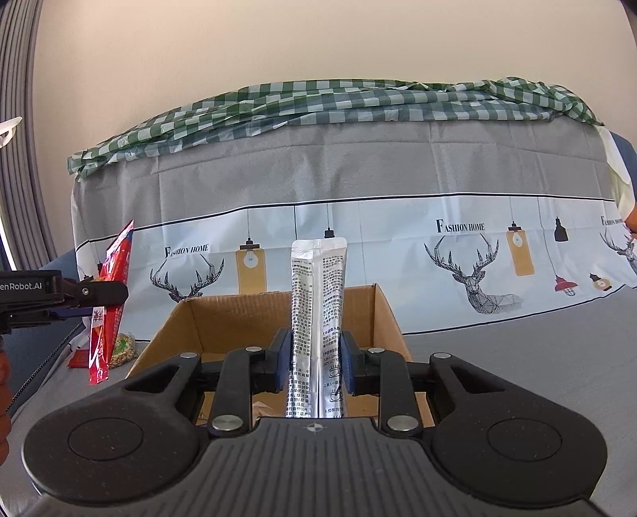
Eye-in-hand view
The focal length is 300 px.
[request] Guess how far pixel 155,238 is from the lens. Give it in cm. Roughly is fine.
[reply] 62
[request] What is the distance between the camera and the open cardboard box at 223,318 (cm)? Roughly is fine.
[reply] 41
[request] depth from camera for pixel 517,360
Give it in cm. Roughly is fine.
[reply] 37
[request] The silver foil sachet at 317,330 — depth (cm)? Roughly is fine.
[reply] 12
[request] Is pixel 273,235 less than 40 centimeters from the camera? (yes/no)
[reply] No.
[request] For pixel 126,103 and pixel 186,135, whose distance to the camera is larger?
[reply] pixel 126,103
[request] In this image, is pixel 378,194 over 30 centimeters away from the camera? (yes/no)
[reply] Yes.
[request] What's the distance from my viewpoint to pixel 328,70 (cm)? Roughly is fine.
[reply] 67
